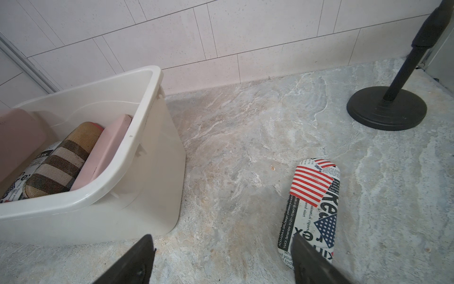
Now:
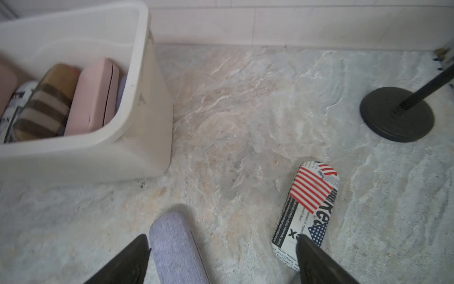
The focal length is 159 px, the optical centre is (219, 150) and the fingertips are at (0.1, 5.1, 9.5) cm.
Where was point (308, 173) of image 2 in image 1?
[305, 169]
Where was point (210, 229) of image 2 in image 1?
[210, 245]
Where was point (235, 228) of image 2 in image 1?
[237, 241]
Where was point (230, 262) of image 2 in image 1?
[235, 282]
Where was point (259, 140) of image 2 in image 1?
[254, 152]
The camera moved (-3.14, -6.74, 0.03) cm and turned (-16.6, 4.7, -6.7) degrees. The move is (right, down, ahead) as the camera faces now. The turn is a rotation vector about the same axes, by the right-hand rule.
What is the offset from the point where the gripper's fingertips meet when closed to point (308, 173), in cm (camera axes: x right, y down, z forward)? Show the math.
In image 1: (305, 169)
Lens distortion: small
Without the rotation = (305, 169) rotated by (16.6, -4.7, 6.7) degrees = (289, 132)
Disparity in y = 132 - 173 = -41 px
Pixels from centre = 132 - 150 = -18 px
Depth = (focal length × move down - pixels from centre × move ahead) / disparity = (159 × (-6.74) - (-18) × 0.03) / (-41) = (-1071.66 - (-0.54)) / (-41) = -1071.12 / (-41) = 26.1 cm
Right of the camera ≈ 14.6 cm
Down from the camera ≈ 3.4 cm
Offset = (right, down, depth) - fingertips = (14.6, 3.4, 26.1) - (0.1, 5.1, 9.5) = (14.5, -1.7, 16.6) cm
If I closed now, would that point be between the fingertips? no
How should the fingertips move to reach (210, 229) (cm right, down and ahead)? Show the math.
In image 1: (210, 245)
Lens distortion: small
Without the rotation = (210, 245) rotated by (16.6, -4.7, 6.7) degrees = (191, 189)
Disparity in y = 189 - 229 = -40 px
Pixels from centre = 189 - 150 = 39 px
Depth = (focal length × move down - pixels from centre × move ahead) / disparity = (159 × (-6.74) - 39 × 0.03) / (-40) = (-1071.66 - 1.17) / (-40) = -1072.83 / (-40) = 26.8 cm
Right of the camera ≈ -1.6 cm
Down from the camera ≈ 12.3 cm
Offset = (right, down, depth) - fingertips = (-1.6, 12.3, 26.8) - (0.1, 5.1, 9.5) = (-1.7, 7.2, 17.3) cm
If I closed now, would that point be between the fingertips? no
